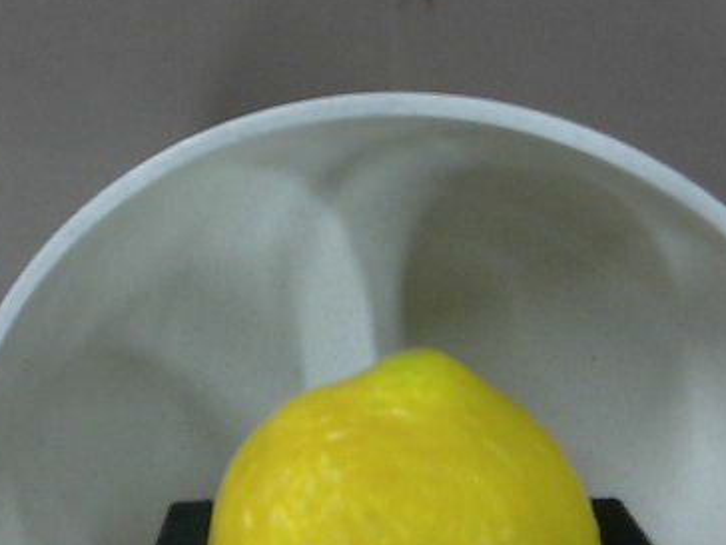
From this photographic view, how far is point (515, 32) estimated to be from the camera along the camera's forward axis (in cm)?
19.9

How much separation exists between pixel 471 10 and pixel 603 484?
11.3 cm

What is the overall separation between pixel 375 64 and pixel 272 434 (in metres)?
0.087

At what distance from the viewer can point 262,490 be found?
0.148 meters

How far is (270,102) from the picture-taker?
0.679 feet

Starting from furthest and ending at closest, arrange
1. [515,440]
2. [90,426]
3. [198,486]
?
[198,486]
[90,426]
[515,440]

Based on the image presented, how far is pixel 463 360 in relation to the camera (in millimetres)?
218

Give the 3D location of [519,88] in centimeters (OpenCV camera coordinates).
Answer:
(3.4, -4.0, 20.2)

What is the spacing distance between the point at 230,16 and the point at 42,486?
10.6cm

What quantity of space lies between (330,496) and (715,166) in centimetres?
11.5

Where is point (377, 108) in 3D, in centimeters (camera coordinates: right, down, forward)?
(0.2, -2.5, 14.0)

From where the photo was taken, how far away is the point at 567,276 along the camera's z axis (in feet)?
0.694

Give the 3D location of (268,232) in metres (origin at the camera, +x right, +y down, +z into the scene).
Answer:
(-0.021, -0.009, 0.203)

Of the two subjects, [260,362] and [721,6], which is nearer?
[721,6]

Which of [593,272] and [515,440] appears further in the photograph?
[593,272]

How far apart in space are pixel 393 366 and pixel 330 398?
0.055ft

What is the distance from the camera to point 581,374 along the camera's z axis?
0.711 ft

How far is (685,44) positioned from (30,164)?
150mm

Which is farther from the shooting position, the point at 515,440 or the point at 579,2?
the point at 579,2

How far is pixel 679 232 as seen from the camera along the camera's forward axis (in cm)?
20.7

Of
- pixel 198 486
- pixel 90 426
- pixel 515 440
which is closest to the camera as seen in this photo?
pixel 515 440

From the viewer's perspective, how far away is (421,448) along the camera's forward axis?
15.3cm

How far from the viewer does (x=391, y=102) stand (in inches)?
5.49
